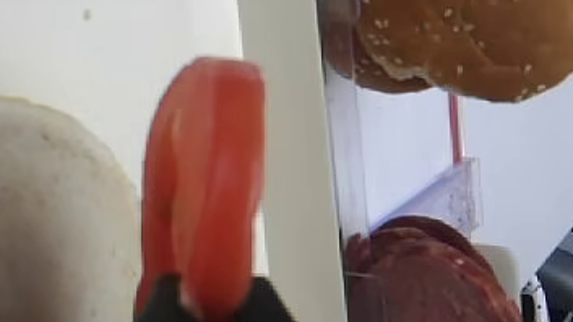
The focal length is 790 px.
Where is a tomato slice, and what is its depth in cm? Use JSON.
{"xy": [205, 145], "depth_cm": 10.8}
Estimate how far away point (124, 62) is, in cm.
21.2
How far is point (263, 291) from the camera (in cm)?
11.0
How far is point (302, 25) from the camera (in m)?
0.249
